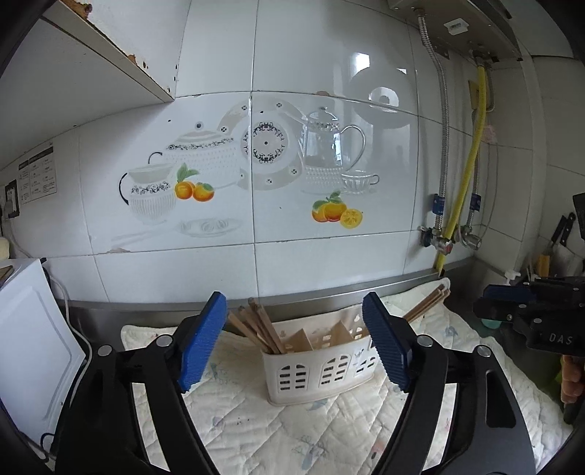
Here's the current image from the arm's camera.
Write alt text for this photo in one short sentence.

A white slotted basket holding long brown items sits on a patterned table in front of a wall decorated with pictures of crockery and fruit.

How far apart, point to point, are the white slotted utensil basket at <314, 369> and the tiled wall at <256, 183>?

0.291 m.

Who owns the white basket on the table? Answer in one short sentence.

I can't tell from the photo who owns the basket.

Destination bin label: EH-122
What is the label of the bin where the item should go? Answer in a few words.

Bin EH-122

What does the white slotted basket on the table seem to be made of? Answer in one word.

Plastic

